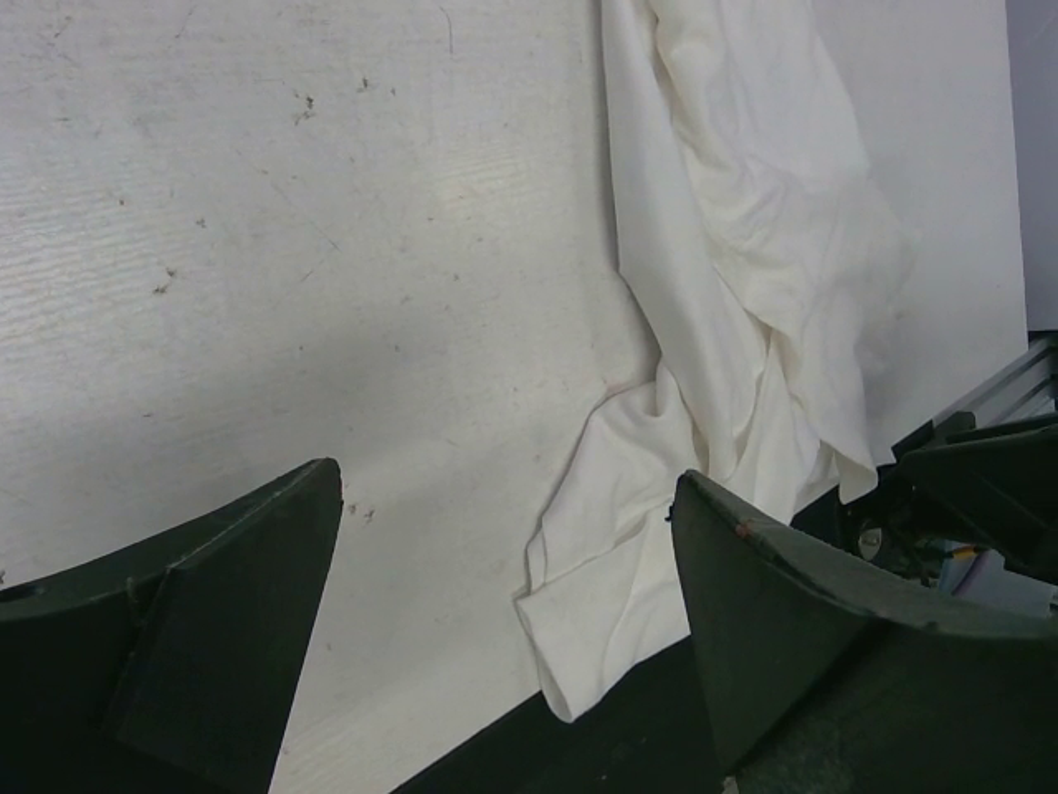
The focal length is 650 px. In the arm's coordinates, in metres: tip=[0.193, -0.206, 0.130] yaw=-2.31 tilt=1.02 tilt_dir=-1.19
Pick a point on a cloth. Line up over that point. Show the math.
Cloth: pixel (762, 247)
Where the gripper would land: (337, 446)
Error right in the image ~ 0.203 m
Error up in the image ~ 0.096 m
Image right, in the arm's axes = (cos(yaw), sin(yaw)) = (cos(-2.31), sin(-2.31)) = (-0.674, -0.739)
Image up, in the arm's axes = (-sin(yaw), cos(yaw)) = (0.739, -0.674)
Move = error right * image right + error up * image up = 0.203 * (-0.674, -0.739) + 0.096 * (0.739, -0.674) = (-0.066, -0.215) m
Goal = tip + move = (0.193, -0.206) + (-0.066, -0.215) = (0.127, -0.421) m
Distance to move = sqrt((-0.066)**2 + (-0.215)**2) = 0.225 m
Lined up to begin with (within 0.02 m)? 0.225 >= 0.02, so no
